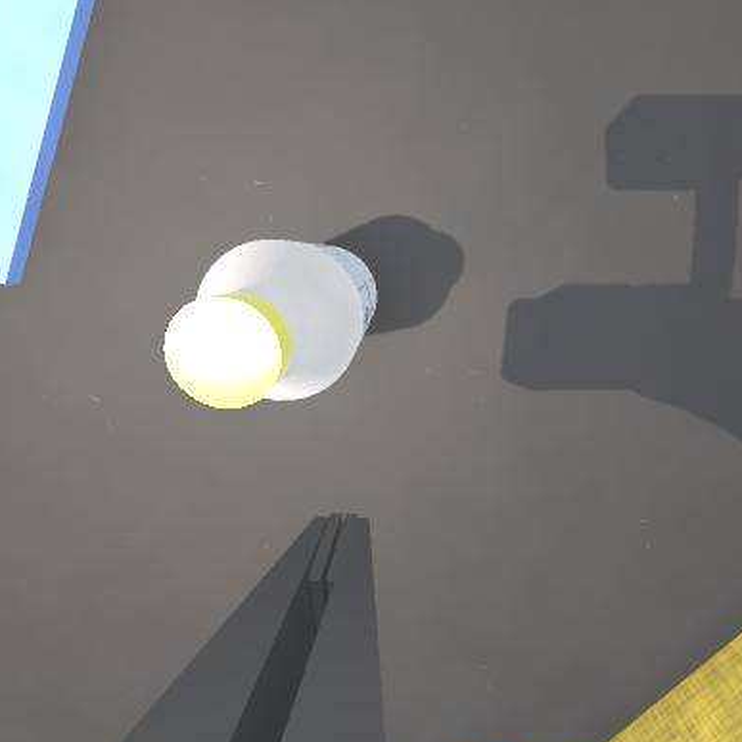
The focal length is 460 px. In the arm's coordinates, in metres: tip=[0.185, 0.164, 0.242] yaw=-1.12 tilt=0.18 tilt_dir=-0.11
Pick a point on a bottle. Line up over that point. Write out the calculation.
Bottle: at (254, 338)
Where the gripper would land: (384, 341)
Offset right in the picture ≈ -0.027 m
Offset up in the picture ≈ 0.035 m
Picture right, in the arm's axes = (cos(yaw), sin(yaw)) = (cos(-1.12), sin(-1.12)) = (0.436, -0.900)
Picture up, in the arm's axes = (-sin(yaw), cos(yaw)) = (0.900, 0.436)
Move = offset right × picture right + offset up × picture up = -0.027 × (0.436, -0.900) + 0.035 × (0.900, 0.436) = (0.020, 0.040) m
Goal = tip + move = (0.185, 0.164) + (0.020, 0.040) = (0.205, 0.204) m
Length of the move = √(0.020² + 0.040²) = 0.045 m
Lined up already (within 0.02 m)? 0.045 ≥ 0.02, so no
